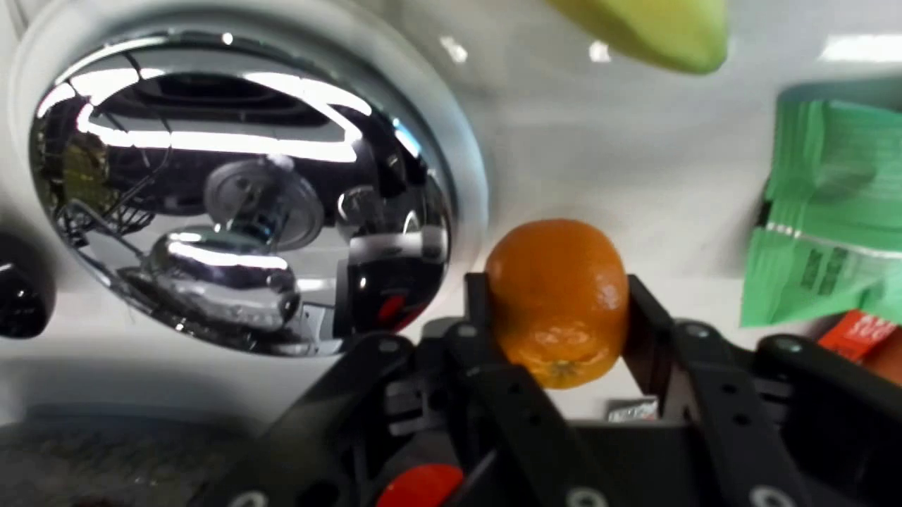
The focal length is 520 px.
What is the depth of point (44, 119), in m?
0.141
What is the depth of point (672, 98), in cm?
15.8
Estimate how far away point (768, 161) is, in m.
0.173
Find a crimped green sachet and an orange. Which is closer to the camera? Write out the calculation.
Crimped green sachet: pixel (831, 203), depth ≈ 16.3 cm
Orange: pixel (556, 310), depth ≈ 14.0 cm
Depths: 14.0 < 16.3
Closer: orange
